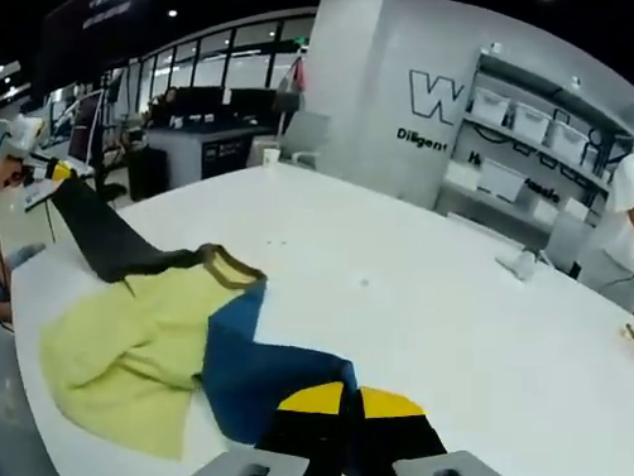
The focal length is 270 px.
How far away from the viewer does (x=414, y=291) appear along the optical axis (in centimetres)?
50.4

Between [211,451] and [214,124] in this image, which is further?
[214,124]

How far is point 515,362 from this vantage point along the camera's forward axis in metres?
0.34

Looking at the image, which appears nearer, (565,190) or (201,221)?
(201,221)

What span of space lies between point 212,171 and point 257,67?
234.5 cm

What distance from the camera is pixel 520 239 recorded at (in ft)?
6.43

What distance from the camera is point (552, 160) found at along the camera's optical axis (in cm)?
169.2

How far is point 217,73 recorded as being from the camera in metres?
3.87

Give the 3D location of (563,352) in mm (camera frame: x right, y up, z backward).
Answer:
(537, -240, -355)

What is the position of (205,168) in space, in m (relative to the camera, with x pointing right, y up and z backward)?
(-1.010, 0.636, -2.212)

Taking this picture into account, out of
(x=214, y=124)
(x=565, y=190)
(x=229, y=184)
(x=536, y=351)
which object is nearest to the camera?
(x=536, y=351)

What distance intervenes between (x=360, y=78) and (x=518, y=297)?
2.35m

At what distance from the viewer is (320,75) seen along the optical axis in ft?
7.73

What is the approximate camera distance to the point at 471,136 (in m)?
2.07

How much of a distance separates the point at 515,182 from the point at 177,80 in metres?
6.01

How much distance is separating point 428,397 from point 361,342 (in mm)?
130

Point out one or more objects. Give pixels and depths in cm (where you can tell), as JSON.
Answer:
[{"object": "black sleeve", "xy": [102, 238]}, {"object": "blue sleeve", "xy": [260, 370]}, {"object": "brown collar", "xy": [229, 269], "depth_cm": 47.6}, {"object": "person", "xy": [633, 212]}, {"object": "white table", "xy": [456, 313], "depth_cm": 45.3}]

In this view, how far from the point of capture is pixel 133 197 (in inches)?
97.60
